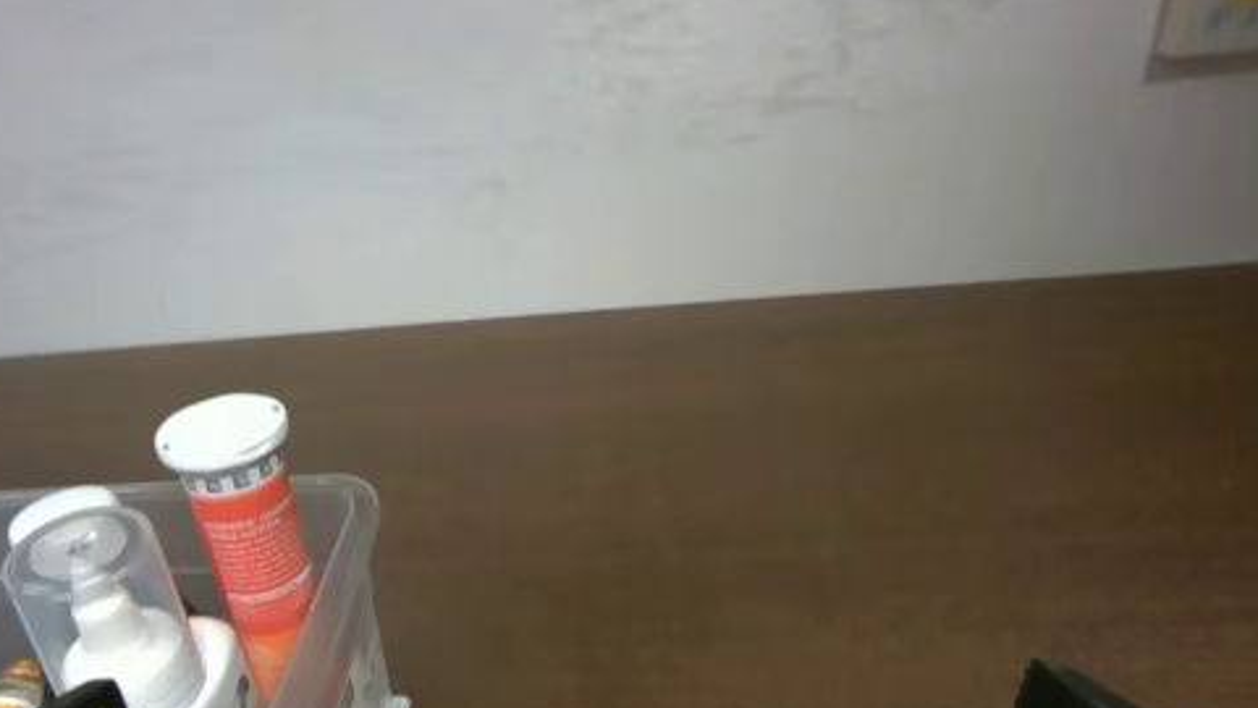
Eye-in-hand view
Query: Considering the gripper fingers open to 4.7 centimeters, is the white cap @ (218,433) too wide to fit between them?
Result: No.
Query: Left or right: in which direction does the white cap @ (218,433) need to move to be horizontally centred, with the camera kept still?
Result: Right.
